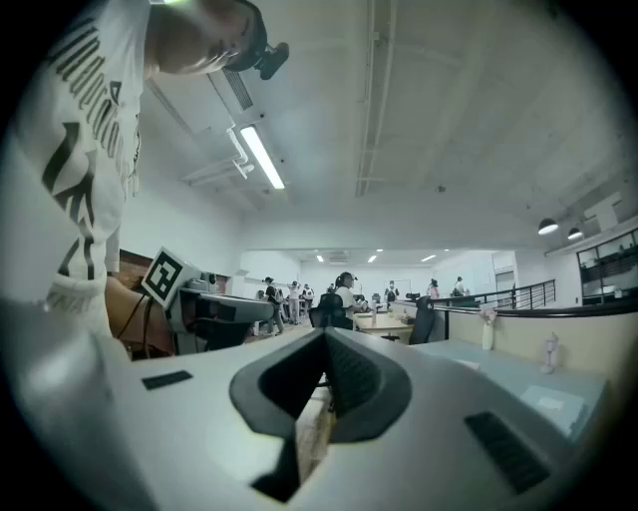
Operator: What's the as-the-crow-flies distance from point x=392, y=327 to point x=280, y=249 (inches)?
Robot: 108.9 inches
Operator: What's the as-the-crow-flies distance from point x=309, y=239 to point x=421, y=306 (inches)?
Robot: 99.2 inches
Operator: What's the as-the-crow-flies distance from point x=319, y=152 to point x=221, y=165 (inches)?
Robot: 61.6 inches
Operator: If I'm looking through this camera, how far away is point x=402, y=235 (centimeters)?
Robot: 306.1 centimeters
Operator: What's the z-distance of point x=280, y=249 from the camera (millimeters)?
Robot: 3427 millimeters
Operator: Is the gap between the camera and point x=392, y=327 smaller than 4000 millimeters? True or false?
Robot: True
